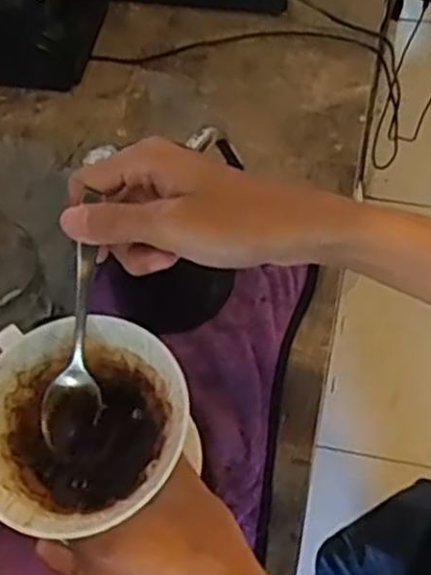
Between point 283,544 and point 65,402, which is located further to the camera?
point 283,544

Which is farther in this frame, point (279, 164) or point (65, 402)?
point (279, 164)

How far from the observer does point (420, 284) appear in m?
0.381

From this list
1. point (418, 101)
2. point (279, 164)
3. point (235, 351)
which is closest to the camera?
point (235, 351)

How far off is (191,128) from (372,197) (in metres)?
1.053

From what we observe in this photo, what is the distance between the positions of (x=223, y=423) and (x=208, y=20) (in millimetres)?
427

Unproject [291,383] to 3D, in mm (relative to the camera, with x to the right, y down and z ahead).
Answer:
(60, 75, 580)

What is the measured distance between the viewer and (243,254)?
0.358 metres

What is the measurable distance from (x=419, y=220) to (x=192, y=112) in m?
0.389

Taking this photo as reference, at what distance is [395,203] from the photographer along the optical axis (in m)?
1.700

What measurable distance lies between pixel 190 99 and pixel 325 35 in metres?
0.152

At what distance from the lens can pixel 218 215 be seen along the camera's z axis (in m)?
0.354

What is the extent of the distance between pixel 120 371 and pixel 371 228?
16.2cm

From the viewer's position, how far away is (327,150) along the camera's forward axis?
0.671m

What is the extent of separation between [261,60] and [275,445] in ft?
1.272

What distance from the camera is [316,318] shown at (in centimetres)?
60.0

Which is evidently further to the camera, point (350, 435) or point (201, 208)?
point (350, 435)

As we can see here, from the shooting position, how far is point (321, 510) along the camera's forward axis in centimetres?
143.9

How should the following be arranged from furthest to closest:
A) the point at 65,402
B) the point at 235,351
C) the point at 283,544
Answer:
the point at 235,351
the point at 283,544
the point at 65,402

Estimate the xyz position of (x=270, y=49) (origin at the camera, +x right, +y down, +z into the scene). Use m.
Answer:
(0.055, -0.239, 0.732)

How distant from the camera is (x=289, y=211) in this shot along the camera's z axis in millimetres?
361

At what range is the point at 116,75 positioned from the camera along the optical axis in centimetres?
74.4

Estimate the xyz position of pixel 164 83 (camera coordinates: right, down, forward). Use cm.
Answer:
(-5.0, -20.1, 72.4)
